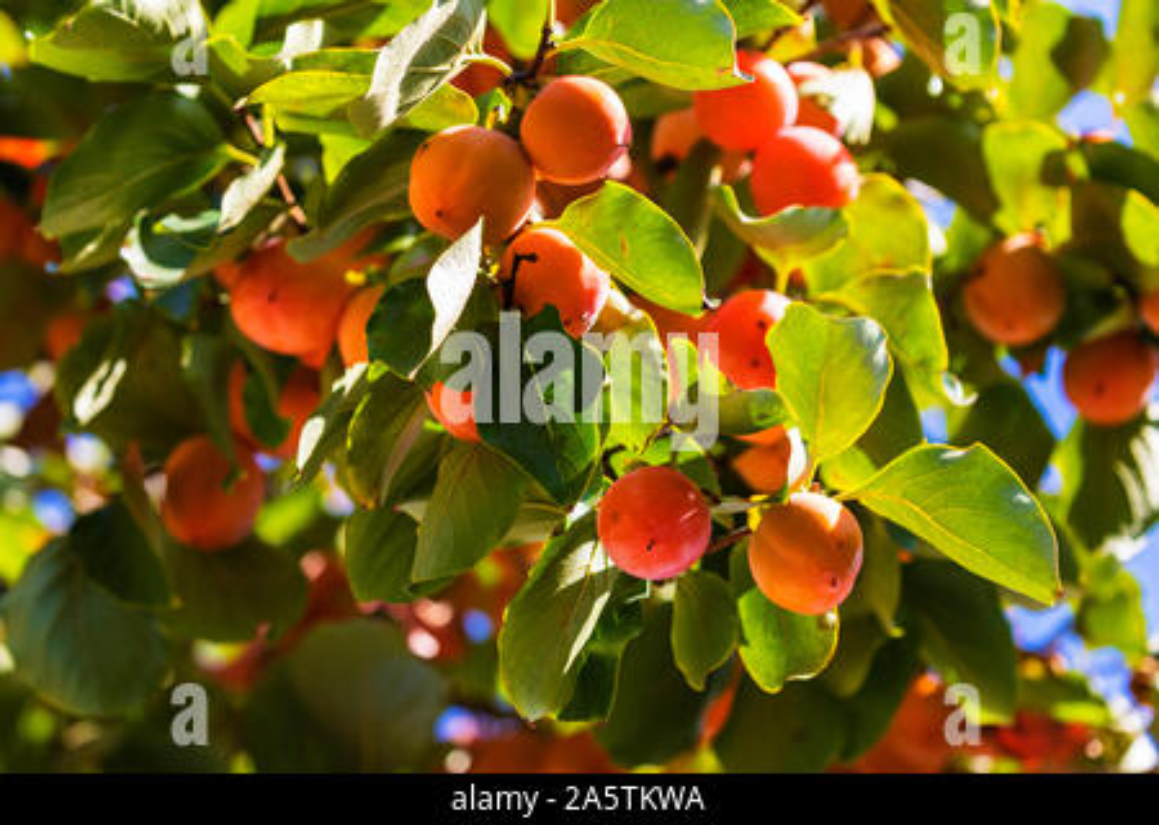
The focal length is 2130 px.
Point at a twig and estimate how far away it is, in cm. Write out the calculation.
Location: (282, 179)
Endpoints: (245, 112), (305, 228)
Apparent size = √((305 − 245)² + (228 − 112)²) = 131 px
True size ≈ 6.0 cm
Distance = focal length × true size ÷ apparent size = 2130 × 6.0 ÷ 131 = 97.6 cm
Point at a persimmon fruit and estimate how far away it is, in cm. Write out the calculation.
Location: (472, 184)
Endpoints: (410, 176), (534, 189)
Apparent size = √((534 − 410)² + (189 − 176)²) = 125 px
True size ≈ 4.7 cm
Distance = focal length × true size ÷ apparent size = 2130 × 4.7 ÷ 125 = 80.1 cm
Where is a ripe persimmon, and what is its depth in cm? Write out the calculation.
Location: (292, 302)
Endpoints: (233, 287), (341, 315)
Apparent size = √((341 − 233)² + (315 − 287)²) = 112 px
True size ≈ 5.1 cm
Distance = focal length × true size ÷ apparent size = 2130 × 5.1 ÷ 112 = 97.0 cm
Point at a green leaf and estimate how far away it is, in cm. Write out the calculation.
Location: (969, 514)
Endpoints: (887, 465), (1057, 568)
Apparent size = √((1057 − 887)² + (568 − 465)²) = 199 px
True size ≈ 7.8 cm
Distance = focal length × true size ÷ apparent size = 2130 × 7.8 ÷ 199 = 83.5 cm
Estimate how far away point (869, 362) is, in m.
0.835
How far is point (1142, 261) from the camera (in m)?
1.106
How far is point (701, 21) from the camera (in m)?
0.816
